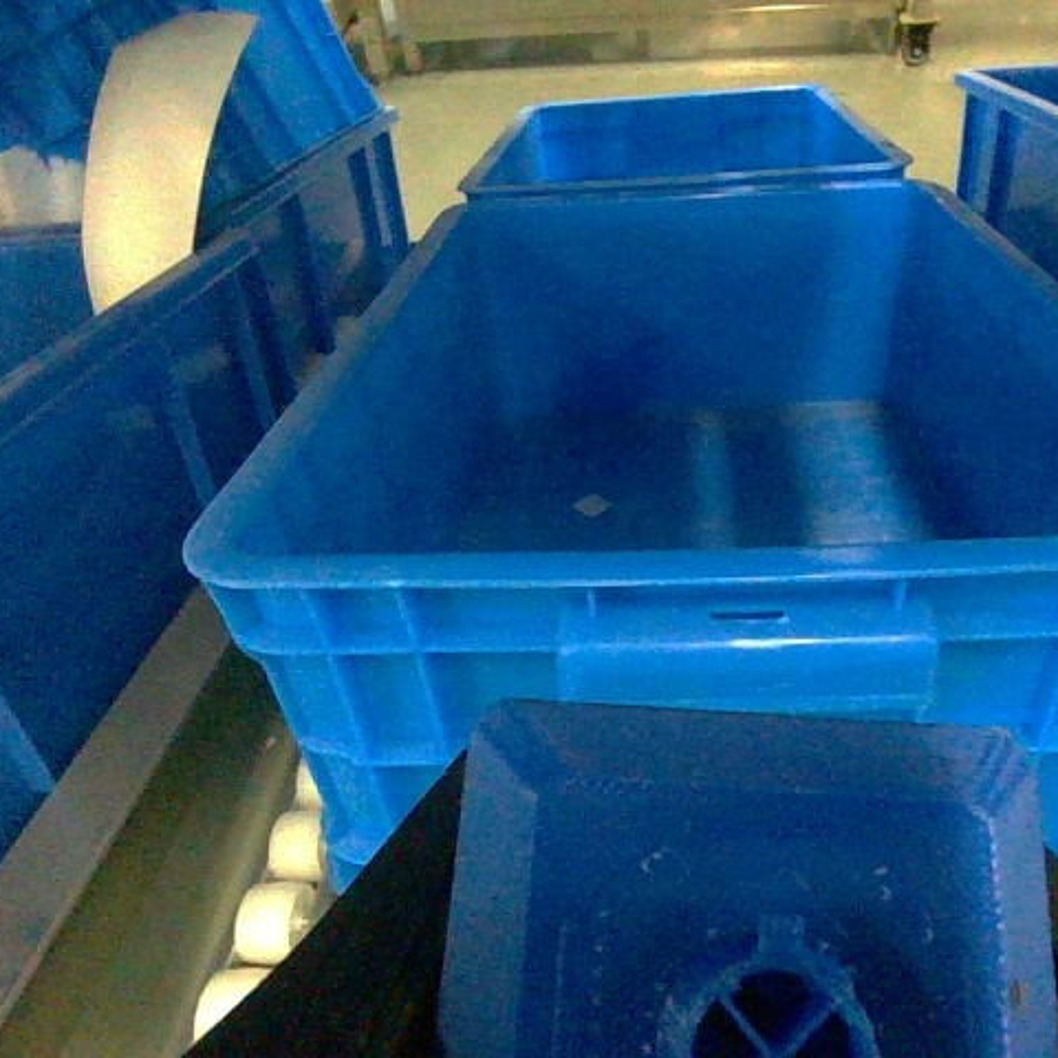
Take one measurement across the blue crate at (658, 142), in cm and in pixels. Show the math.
True size ≈ 32.4 cm
Edges: (488, 152), (875, 130)
Size in pixels = √((875 - 488)² + (152 - 130)²) = 388 px
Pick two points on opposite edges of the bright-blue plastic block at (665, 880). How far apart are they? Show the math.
True size ≈ 4.3 cm
Edges: (455, 880), (1043, 880)
Size in pixels = 1043 - 455 = 588 px
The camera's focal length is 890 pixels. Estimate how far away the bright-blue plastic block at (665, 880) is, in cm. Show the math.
Depth = focal length × true size / size in pixels = 890 × 4.3 / 588 = 6.5 cm
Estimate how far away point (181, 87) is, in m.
0.527
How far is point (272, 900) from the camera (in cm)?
35.8
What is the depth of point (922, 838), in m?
0.061
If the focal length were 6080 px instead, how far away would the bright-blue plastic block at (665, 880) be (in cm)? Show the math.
Depth = focal length × true size / size in pixels = 6080 × 4.3 / 588 = 44.5 cm
